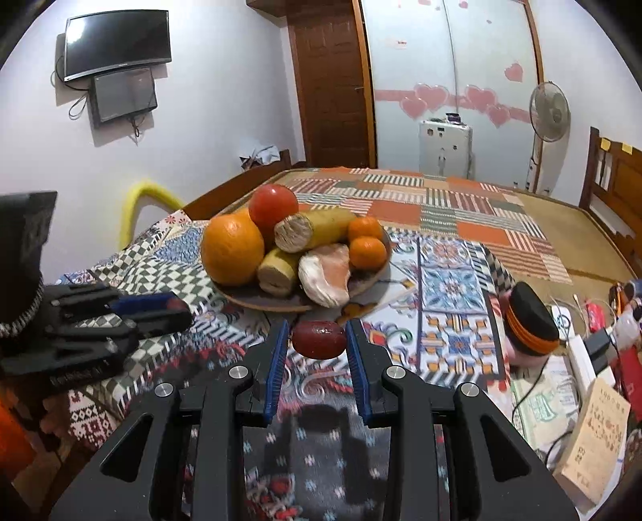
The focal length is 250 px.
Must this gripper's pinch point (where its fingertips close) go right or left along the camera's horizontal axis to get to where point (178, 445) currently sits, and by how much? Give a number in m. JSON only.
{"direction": "left", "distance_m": 0.042}

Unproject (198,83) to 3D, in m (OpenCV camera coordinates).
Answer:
(-0.810, -1.281, 1.249)

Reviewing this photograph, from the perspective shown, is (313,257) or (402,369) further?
(313,257)

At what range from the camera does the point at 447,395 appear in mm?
66

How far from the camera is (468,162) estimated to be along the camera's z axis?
1330 mm

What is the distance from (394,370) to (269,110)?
2614 millimetres

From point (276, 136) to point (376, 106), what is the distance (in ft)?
3.586

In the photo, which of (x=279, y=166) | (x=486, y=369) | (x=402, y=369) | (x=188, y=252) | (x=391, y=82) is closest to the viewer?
(x=402, y=369)

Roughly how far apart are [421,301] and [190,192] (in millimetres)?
1652

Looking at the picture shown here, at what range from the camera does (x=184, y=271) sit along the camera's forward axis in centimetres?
30.1

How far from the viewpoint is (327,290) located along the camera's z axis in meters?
0.173

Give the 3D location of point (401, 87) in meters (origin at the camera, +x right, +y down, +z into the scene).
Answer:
(0.699, -1.415, 1.500)

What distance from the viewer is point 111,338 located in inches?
3.92

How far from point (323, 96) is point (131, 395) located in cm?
289.6

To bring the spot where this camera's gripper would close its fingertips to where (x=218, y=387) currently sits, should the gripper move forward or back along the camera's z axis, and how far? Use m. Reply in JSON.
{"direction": "back", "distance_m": 0.061}

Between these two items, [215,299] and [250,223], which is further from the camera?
[215,299]

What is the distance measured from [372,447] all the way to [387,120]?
2140mm

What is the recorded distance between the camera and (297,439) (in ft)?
0.408

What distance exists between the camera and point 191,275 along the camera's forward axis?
28.9cm

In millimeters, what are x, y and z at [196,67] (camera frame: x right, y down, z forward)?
(-822, -1402, 1176)

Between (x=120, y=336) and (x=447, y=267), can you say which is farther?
(x=447, y=267)

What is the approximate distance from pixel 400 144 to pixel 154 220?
1.901m

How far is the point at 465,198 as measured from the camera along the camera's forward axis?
0.852 m

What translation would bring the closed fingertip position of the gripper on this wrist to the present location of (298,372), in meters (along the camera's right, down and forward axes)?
(-0.012, 0.039, 0.037)

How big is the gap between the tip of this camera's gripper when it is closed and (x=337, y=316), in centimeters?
8.2

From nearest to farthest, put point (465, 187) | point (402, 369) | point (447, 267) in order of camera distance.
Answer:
point (402, 369), point (447, 267), point (465, 187)

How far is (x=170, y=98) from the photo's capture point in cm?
110.1
